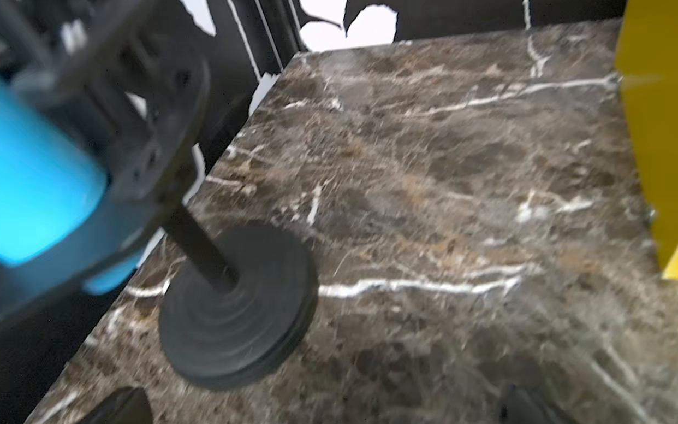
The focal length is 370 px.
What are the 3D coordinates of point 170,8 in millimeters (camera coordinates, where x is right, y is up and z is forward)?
(-165, 186, 343)

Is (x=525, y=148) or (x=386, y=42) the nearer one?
(x=525, y=148)

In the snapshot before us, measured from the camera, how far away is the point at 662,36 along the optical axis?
211 millimetres

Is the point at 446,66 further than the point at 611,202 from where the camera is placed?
Yes

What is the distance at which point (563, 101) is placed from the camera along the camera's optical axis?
29.7 centimetres

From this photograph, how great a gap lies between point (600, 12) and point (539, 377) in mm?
362

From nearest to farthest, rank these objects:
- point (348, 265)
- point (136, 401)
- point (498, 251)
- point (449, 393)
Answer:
point (136, 401) < point (449, 393) < point (498, 251) < point (348, 265)

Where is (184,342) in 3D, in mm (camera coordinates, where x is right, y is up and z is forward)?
(-93, -73, 220)

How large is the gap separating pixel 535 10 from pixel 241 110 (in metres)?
0.340

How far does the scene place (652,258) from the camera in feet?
0.664

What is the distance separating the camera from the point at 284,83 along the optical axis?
0.442m

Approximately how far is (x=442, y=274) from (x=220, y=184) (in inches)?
8.49

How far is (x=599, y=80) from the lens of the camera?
0.993 feet

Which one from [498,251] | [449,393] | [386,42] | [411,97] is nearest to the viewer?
[449,393]

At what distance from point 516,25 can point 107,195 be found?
443 mm

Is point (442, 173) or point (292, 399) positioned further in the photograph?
point (442, 173)

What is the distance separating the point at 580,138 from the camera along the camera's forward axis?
268 millimetres

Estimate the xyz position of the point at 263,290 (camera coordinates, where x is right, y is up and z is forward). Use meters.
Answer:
(-0.047, -0.045, 0.228)

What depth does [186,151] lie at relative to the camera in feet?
0.277

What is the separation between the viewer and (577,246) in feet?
0.710

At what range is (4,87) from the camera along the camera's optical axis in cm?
7.6

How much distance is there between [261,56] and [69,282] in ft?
1.438

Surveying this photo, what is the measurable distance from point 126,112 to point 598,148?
0.286m
